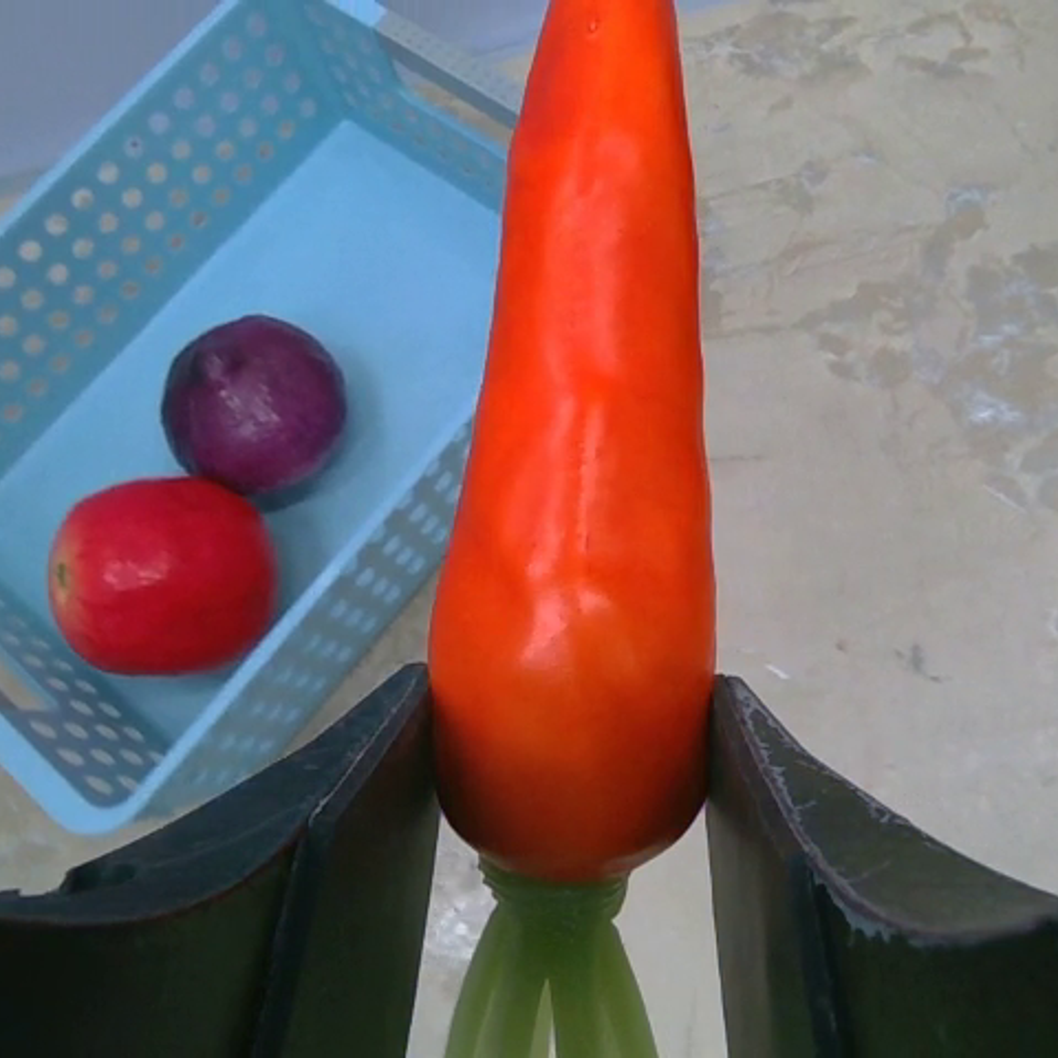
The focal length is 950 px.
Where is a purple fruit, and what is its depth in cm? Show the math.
Location: (252, 408)
Opposite edges: (171, 370), (338, 439)
Size in the image = √((338 − 171)² + (439 − 370)²) = 181 px
Actual size ≈ 6.8 cm
Distance = focal length × actual size ÷ size in the image = 950 × 6.8 ÷ 181 = 35.7 cm
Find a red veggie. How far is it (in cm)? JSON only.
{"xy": [576, 589], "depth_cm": 12.2}
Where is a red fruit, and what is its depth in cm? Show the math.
Location: (162, 556)
Opposite edges: (163, 479), (163, 673)
Size in the image = 673 − 479 = 194 px
Actual size ≈ 7.1 cm
Distance = focal length × actual size ÷ size in the image = 950 × 7.1 ÷ 194 = 34.8 cm
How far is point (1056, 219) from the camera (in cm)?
41.1
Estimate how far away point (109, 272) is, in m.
0.412
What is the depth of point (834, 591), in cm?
37.5
